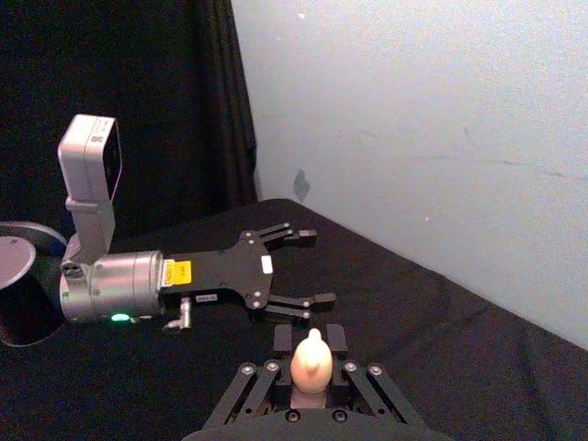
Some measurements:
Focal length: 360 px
Question: Distance of the knob located at <311, 361> from camera < 260 millimeters? Return a boolean.
Answer: True

Question: the camera and the spot at <322, 259> more than 300 millimeters apart? Return a boolean.
Answer: True

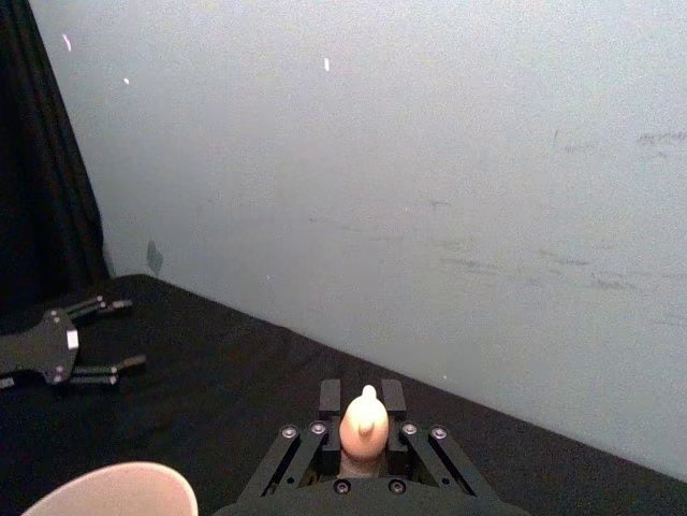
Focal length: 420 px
Question: Distance of the knob located at <364, 423> from camera < 60 millimeters? Return a boolean.
Answer: False

Question: the camera and the dark curtain located at <43, 161> more than 400 millimeters apart? Return a boolean.
Answer: True

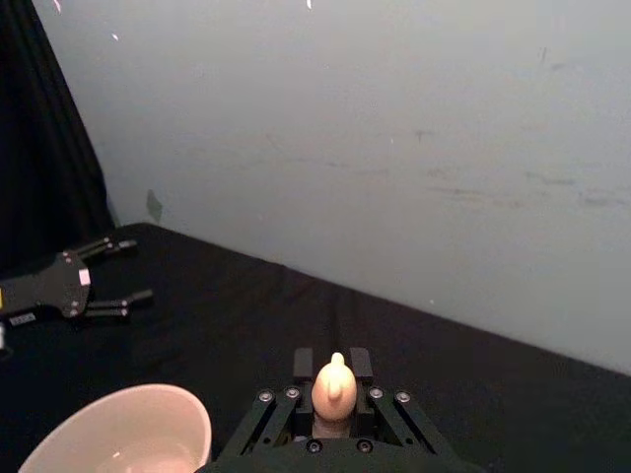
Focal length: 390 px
Question: Distance of the knob located at <334, 385> from camera < 77 millimeters? Return a boolean.
Answer: False

Question: the camera and the spot at <168, 82> more than 900 millimeters apart? Return a boolean.
Answer: False

